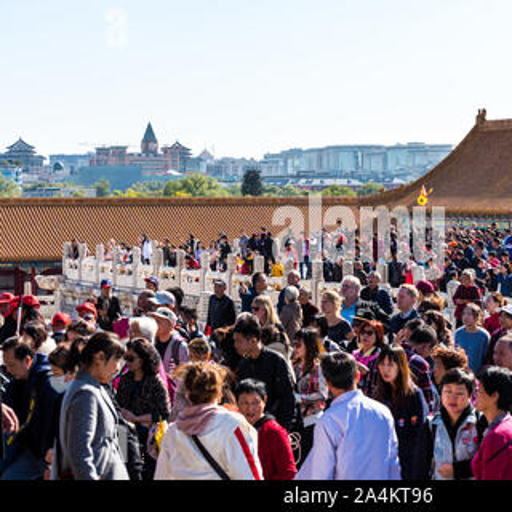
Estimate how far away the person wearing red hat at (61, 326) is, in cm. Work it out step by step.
Edge pixels: (64, 312), (57, 343)
Physical size ~ 29.0 cm
Size in pixels = sqrt((64 - 57)**2 + (343 - 312)**2) = 32 px
Focal length ~ 1030 px
Distance = focal length * physical size / size in pixels = 1030 * 29.0 / 32 = 933.4 cm
